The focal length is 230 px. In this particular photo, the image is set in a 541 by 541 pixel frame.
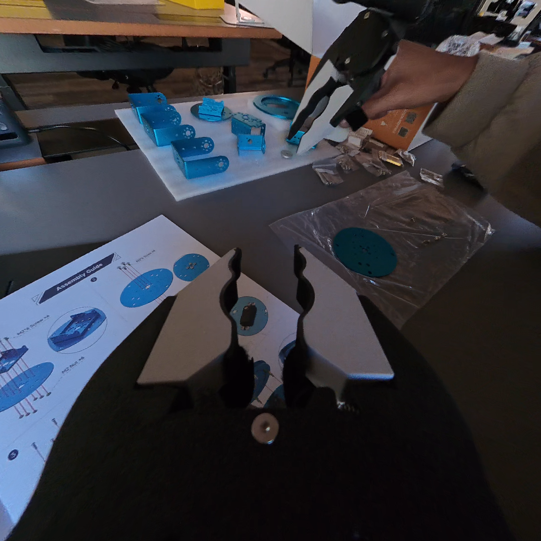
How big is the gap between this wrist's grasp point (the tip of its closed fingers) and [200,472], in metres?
0.12

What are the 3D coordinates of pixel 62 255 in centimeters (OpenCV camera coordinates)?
(-20.8, -1.5, 22.7)

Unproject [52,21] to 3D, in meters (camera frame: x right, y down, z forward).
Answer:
(-0.656, -0.748, 0.683)

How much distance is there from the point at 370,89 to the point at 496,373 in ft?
1.06

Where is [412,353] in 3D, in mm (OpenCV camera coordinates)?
(45, 26, 71)

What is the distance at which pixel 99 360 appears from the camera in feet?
0.57

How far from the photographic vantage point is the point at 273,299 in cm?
22.9

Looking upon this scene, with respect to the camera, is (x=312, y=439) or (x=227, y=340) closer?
(x=312, y=439)

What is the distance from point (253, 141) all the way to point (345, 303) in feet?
1.21

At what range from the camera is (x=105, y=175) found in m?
0.31

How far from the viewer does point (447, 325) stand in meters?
0.24

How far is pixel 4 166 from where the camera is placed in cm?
29.7

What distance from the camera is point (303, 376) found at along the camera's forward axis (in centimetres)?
18.8

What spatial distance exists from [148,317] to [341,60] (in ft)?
1.18

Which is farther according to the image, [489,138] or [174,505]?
[489,138]

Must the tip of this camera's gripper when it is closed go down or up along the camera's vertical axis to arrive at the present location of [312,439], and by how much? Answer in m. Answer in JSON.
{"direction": "down", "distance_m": 0.050}

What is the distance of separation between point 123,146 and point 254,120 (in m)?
0.22

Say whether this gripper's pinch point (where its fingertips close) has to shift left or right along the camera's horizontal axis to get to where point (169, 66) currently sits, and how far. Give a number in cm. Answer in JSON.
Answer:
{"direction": "left", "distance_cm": 41.8}

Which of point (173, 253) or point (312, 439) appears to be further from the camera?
point (173, 253)

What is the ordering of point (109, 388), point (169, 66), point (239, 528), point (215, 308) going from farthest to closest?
point (169, 66), point (215, 308), point (109, 388), point (239, 528)

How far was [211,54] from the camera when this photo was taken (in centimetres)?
98.2

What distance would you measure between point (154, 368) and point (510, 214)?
53.5 centimetres

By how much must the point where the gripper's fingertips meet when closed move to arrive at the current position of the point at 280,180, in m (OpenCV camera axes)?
(0.016, -0.125, 0.198)

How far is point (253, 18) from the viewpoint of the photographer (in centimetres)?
103.7

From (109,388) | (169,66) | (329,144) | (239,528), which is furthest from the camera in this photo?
(169,66)

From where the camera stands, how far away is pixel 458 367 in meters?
0.21

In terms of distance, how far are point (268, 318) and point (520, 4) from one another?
452.3 cm
